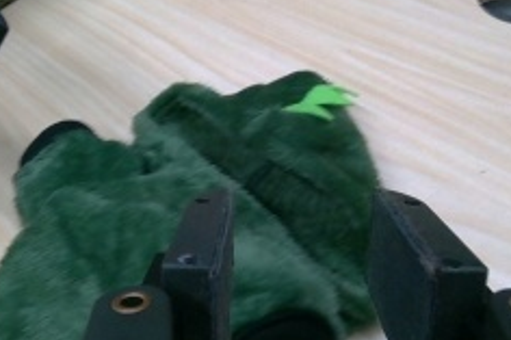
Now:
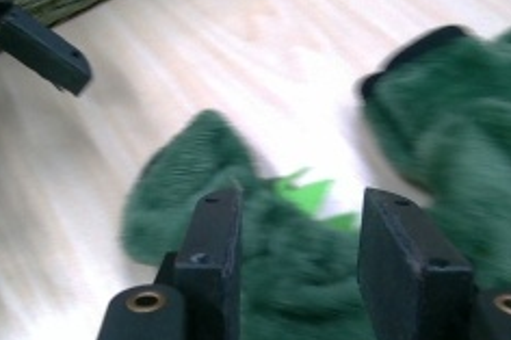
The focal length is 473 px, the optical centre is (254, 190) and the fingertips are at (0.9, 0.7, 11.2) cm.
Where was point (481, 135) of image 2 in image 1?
[54, 225]
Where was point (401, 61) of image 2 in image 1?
[25, 161]
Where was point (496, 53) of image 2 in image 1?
[98, 139]
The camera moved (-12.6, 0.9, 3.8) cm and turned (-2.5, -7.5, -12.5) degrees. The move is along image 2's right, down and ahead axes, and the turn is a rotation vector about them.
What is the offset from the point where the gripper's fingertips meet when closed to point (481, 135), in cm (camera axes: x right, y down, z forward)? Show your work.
Match in image 1: (54, 225)
Lens distortion: small
Corrected for the turn = (54, 225) rotated by (2.5, 7.5, 12.5) degrees = (123, 168)
Parallax in x = 123 - 481 = -358 px
Pixels from centre = 123 - 254 = -131 px
Depth = (focal length * move right - pixels from centre * move ahead) / parallax = (473 * (-12.6) - (-131) * 3.8) / (-358) = (-5959.8 - (-497.8)) / (-358) = -5462 / (-358) = 15.3 cm
Right of the camera = (x - centre x) * depth / focal length = (481 - 254) * 15.3 / 473 = 7.3 cm
Down from the camera = (y - centre y) * depth / focal length = (135 - 190) * 15.3 / 473 = -1.8 cm
Offset = (right, down, depth) - fingertips = (7.3, -1.8, 15.3) - (0.9, 0.7, 11.2) = (6.4, -2.5, 4.1) cm
Would closing now pinch that exact spot? no
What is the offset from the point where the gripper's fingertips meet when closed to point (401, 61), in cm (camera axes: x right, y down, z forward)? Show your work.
Match in image 1: (25, 161)
Lens distortion: small
Corrected for the turn = (25, 161) rotated by (2.5, 7.5, 12.5) degrees = (109, 102)
Parallax in x = 109 - 401 = -292 px
Pixels from centre = 109 - 254 = -145 px
Depth = (focal length * move right - pixels from centre * move ahead) / parallax = (473 * (-12.6) - (-145) * 3.8) / (-292) = (-5959.8 - (-551)) / (-292) = -5408.8 / (-292) = 18.5 cm
Right of the camera = (x - centre x) * depth / focal length = (401 - 254) * 18.5 / 473 = 5.7 cm
Down from the camera = (y - centre y) * depth / focal length = (61 - 190) * 18.5 / 473 = -5.0 cm
Offset = (right, down, depth) - fingertips = (5.7, -5.0, 18.5) - (0.9, 0.7, 11.2) = (4.8, -5.7, 7.3) cm
Would closing now pinch that exact spot? no
